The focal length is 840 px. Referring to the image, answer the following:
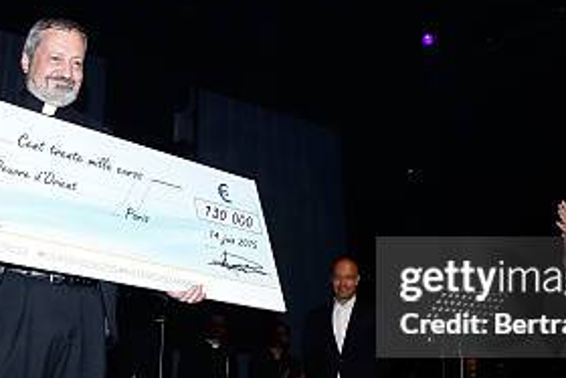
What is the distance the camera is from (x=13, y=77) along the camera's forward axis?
330 inches

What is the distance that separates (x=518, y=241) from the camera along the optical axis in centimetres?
905

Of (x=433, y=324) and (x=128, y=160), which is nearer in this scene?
(x=128, y=160)

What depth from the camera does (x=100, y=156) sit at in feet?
8.11

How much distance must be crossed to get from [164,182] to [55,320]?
0.58m

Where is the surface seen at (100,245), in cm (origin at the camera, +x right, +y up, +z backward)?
(-51, -16, -233)

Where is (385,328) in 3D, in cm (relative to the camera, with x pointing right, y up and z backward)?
(99, -136, -828)

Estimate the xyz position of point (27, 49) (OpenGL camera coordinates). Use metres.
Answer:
(-0.77, 0.42, -2.50)

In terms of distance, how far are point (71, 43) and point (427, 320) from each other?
5724 mm

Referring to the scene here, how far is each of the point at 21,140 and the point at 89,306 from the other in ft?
1.63

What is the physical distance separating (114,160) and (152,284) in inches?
15.4

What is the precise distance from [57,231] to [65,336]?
280 mm

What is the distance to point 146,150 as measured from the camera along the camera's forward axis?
2.61 m

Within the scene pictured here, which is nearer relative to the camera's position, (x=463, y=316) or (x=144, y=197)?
(x=144, y=197)

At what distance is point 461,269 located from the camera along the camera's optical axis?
28.9ft

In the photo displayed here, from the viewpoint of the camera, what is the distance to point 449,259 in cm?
921

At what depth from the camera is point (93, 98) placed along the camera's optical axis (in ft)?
27.7

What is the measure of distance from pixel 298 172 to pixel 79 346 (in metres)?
8.11

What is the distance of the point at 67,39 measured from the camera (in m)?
2.43

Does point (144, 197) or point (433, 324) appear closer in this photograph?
point (144, 197)

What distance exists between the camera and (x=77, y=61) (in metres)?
2.46
